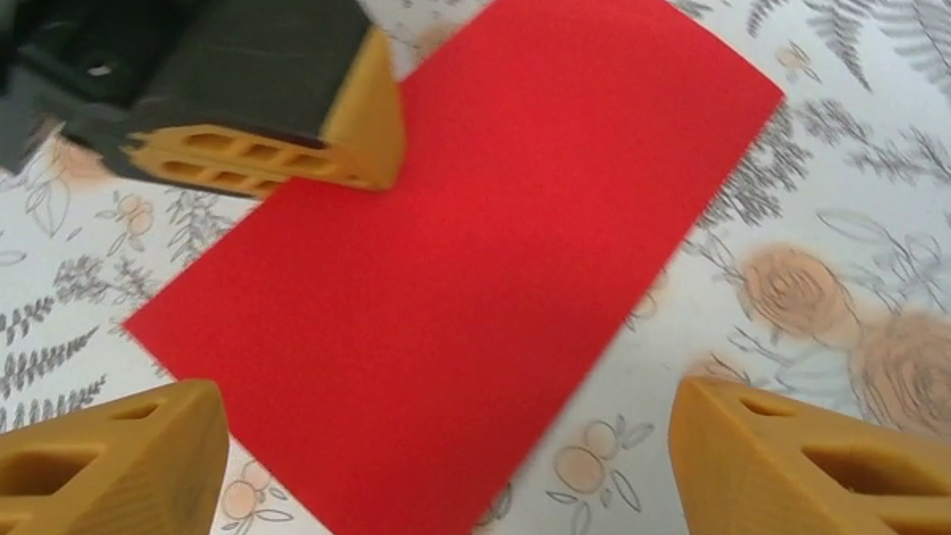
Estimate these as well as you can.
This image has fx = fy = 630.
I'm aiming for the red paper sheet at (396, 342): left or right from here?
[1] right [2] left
[2]
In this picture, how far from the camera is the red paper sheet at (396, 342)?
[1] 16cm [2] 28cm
[1]
